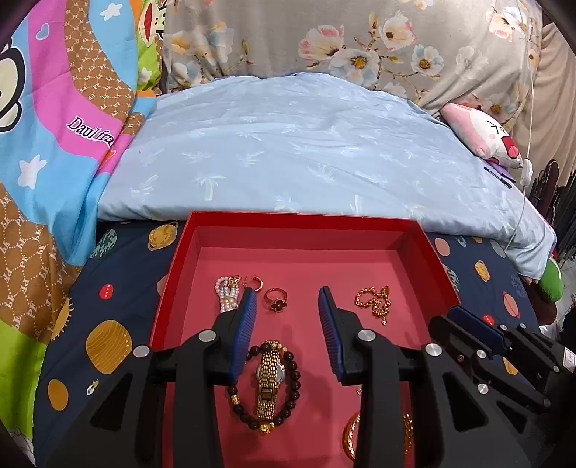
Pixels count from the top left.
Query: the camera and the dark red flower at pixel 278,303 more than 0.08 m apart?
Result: yes
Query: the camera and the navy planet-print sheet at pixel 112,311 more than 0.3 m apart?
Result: no
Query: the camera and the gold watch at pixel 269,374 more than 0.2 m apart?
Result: no
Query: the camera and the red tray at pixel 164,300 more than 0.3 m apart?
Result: no
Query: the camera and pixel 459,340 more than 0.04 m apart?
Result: yes
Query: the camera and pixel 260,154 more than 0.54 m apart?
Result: no
